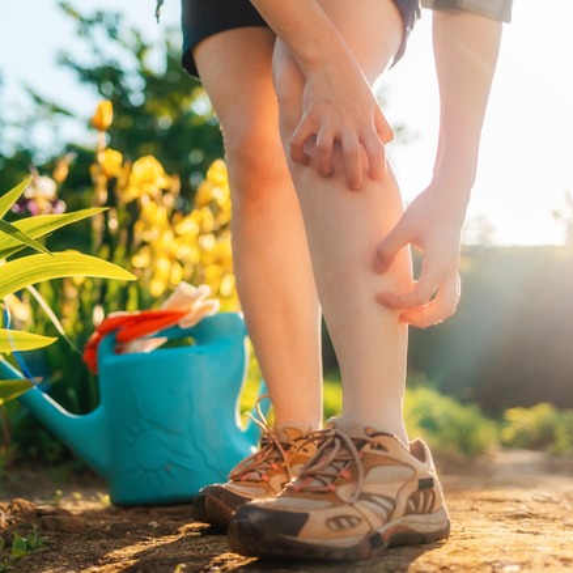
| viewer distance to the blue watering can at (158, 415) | 213.0 cm. |
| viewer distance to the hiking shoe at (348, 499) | 149.0 cm. |
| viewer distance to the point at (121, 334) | 217.1 cm. |
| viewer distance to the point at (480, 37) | 163.9 cm. |
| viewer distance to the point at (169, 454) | 213.0 cm. |
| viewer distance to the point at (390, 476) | 152.7 cm. |
